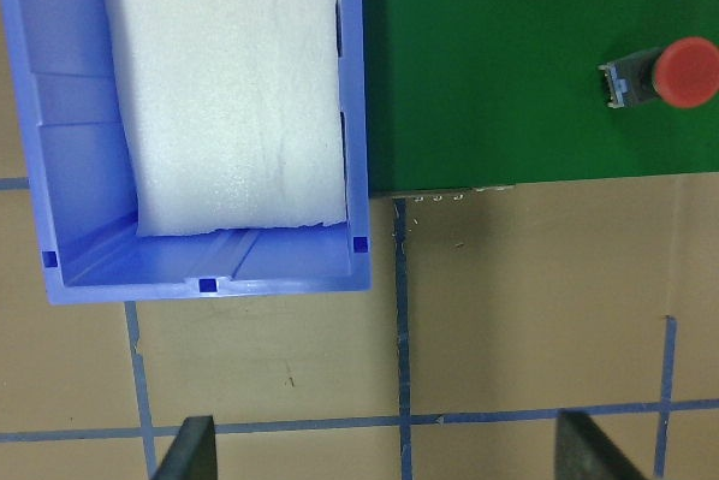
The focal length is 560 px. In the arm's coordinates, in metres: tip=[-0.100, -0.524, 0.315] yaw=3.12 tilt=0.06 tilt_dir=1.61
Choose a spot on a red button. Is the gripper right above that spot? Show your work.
Red button: at (683, 71)
Where the gripper would land: (358, 269)
Offset right in the picture ≈ 0.196 m
Offset up in the picture ≈ 0.113 m
Picture right, in the arm's axes = (cos(yaw), sin(yaw)) = (cos(3.12), sin(3.12)) = (-1.000, 0.022)
Picture up, in the arm's axes = (-sin(yaw), cos(yaw)) = (-0.022, -1.000)
Move = offset right × picture right + offset up × picture up = 0.196 × (-1.000, 0.022) + 0.113 × (-0.022, -1.000) = (-0.198, -0.109) m
Goal = tip + move = (-0.100, -0.524) + (-0.198, -0.109) = (-0.298, -0.633) m
Distance to move = √((-0.198)² + (-0.109)²) = 0.226 m
Lined up (within 0.02 m)? 0.226 ≥ 0.02, so no
